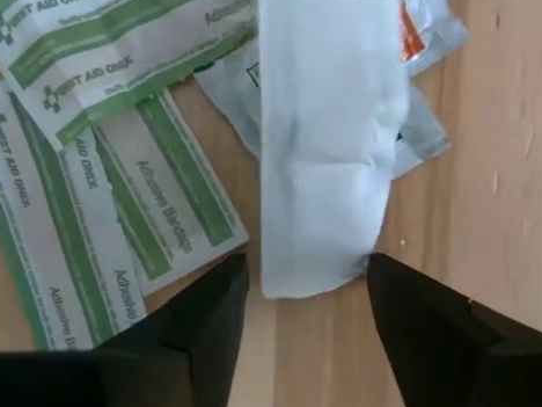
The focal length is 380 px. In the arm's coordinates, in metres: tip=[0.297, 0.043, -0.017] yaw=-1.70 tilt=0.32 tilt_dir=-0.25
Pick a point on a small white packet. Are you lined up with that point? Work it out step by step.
Small white packet: at (228, 80)
Where the gripper would land: (312, 266)
Gap right in the picture ≈ -0.023 m
Gap up in the picture ≈ 0.050 m
Picture right, in the arm's axes = (cos(yaw), sin(yaw)) = (cos(-1.70), sin(-1.70)) = (-0.129, -0.992)
Picture up, in the arm's axes = (-sin(yaw), cos(yaw)) = (0.992, -0.129)
Move = gap right × picture right + gap up × picture up = -0.023 × (-0.129, -0.992) + 0.050 × (0.992, -0.129) = (0.053, 0.016) m
New position = tip + move = (0.297, 0.043) + (0.053, 0.016) = (0.350, 0.059) m
Length of the move = √(0.053² + 0.016²) = 0.055 m
Lined up (within 0.02 m)? 0.055 ≥ 0.02, so no
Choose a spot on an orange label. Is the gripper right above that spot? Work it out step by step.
Orange label: at (414, 46)
Where the gripper would land: (312, 266)
Gap right in the picture ≈ 0.026 m
Gap up in the picture ≈ 0.061 m
Picture right, in the arm's axes = (cos(yaw), sin(yaw)) = (cos(-1.70), sin(-1.70)) = (-0.129, -0.992)
Picture up, in the arm's axes = (-sin(yaw), cos(yaw)) = (0.992, -0.129)
Move = gap right × picture right + gap up × picture up = 0.026 × (-0.129, -0.992) + 0.061 × (0.992, -0.129) = (0.057, -0.034) m
New position = tip + move = (0.297, 0.043) + (0.057, -0.034) = (0.354, 0.009) m
Length of the move = √(0.057² + (-0.034)²) = 0.066 m
Lined up (within 0.02 m)? 0.066 ≥ 0.02, so no
